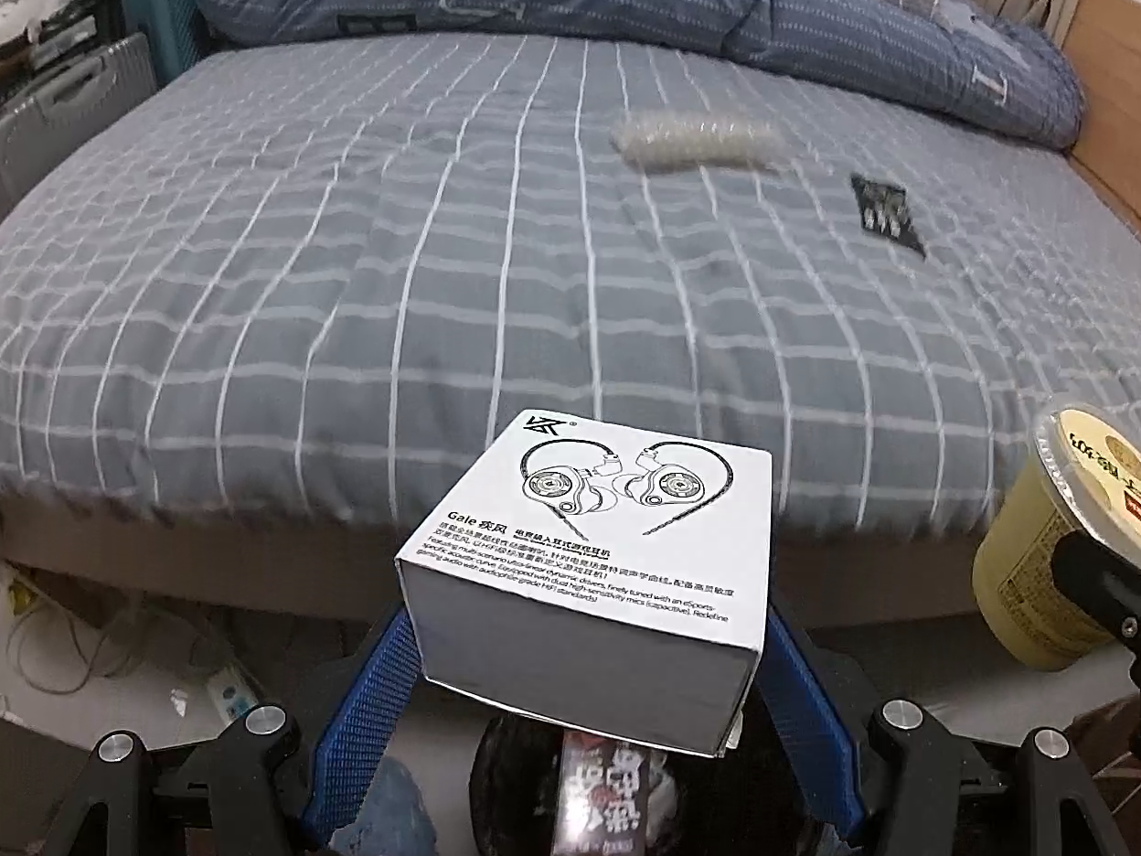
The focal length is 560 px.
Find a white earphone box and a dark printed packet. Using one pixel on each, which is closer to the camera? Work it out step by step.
White earphone box: pixel (586, 575), depth ≈ 10.2 cm
Dark printed packet: pixel (603, 797), depth ≈ 49.4 cm
Compare the depths: 10.2 < 49.4
Closer: white earphone box
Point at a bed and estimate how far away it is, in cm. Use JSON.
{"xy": [312, 308], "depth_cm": 26.9}
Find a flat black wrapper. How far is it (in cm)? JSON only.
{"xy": [887, 213], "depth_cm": 40.4}
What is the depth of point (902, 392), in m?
0.271
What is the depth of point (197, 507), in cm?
25.5
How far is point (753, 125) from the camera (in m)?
0.393
